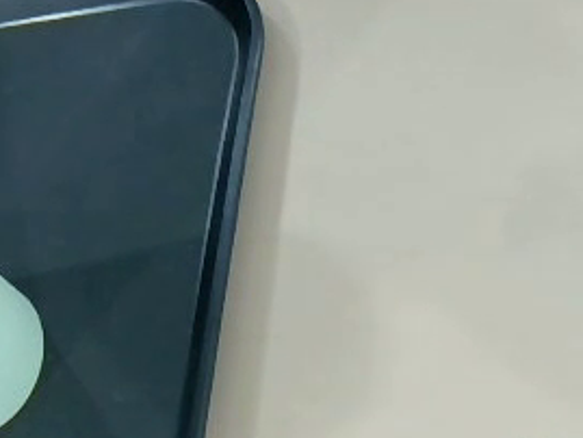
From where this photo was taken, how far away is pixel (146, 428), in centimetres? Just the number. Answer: 27.0
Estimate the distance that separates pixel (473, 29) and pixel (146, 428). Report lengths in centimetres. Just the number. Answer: 20.4
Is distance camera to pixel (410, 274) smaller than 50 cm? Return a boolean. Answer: true
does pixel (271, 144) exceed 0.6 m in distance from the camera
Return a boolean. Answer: false
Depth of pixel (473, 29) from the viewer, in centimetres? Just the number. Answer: 31.4
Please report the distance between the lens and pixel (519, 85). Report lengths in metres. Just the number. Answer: 0.297
